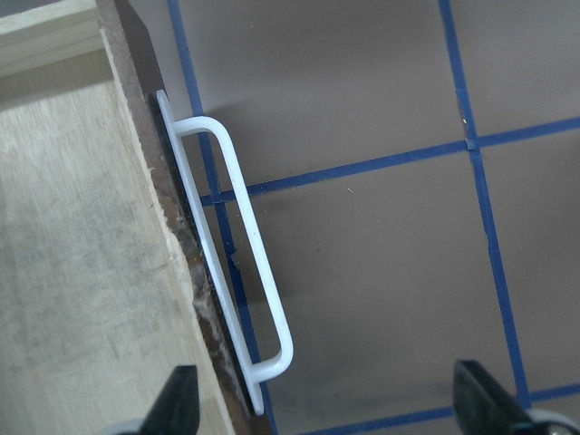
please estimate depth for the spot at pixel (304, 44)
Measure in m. roughly 0.383m
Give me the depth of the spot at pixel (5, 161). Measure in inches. roughly 11.2in
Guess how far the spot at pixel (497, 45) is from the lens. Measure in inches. roughly 14.7in
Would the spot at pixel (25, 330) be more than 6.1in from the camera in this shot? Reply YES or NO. YES
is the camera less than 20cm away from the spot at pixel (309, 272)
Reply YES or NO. NO
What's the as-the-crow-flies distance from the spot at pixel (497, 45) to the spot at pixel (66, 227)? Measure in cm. roughly 38.4cm
